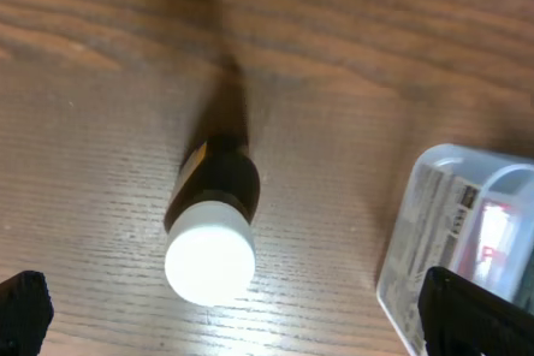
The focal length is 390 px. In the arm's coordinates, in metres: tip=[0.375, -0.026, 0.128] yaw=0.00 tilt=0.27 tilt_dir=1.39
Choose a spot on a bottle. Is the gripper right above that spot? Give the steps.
Bottle: pixel (213, 203)
Going straight down, the gripper lands at: (218, 243)
Error right in the picture ≈ -0.002 m
Error up in the picture ≈ 0.008 m
Picture right, in the arm's axes = (cos(yaw), sin(yaw)) = (cos(0.00), sin(0.00)) = (1.000, 0.000)
Picture up, in the arm's axes = (-sin(yaw), cos(yaw)) = (0.000, 1.000)
Move = error right · picture right + error up · picture up = -0.002 · (1.000, 0.000) + 0.008 · (0.000, 1.000) = (-0.002, 0.008) m
Goal = tip + move = (0.375, -0.026) + (-0.002, 0.008) = (0.373, -0.018) m
Distance to move = √((-0.002)² + 0.008²) = 0.008 m
Lined up (within 0.02 m)? 0.008 < 0.02, so yes
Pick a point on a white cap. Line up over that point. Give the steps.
White cap: pixel (211, 250)
Going straight down, the gripper lands at: (218, 243)
Error right in the picture ≈ -0.003 m
Error up in the picture ≈ -0.002 m
Picture right, in the arm's axes = (cos(yaw), sin(yaw)) = (cos(0.00), sin(0.00)) = (1.000, 0.000)
Picture up, in the arm's axes = (-sin(yaw), cos(yaw)) = (0.000, 1.000)
Move = error right · picture right + error up · picture up = -0.003 · (1.000, 0.000) + (-0.002) · (0.000, 1.000) = (-0.003, -0.002) m
Goal = tip + move = (0.375, -0.026) + (-0.003, -0.002) = (0.372, -0.028) m
Distance to move = √((-0.003)² + (-0.002)²) = 0.004 m
Lined up before moving (within 0.02 m)? 0.004 < 0.02, so yes
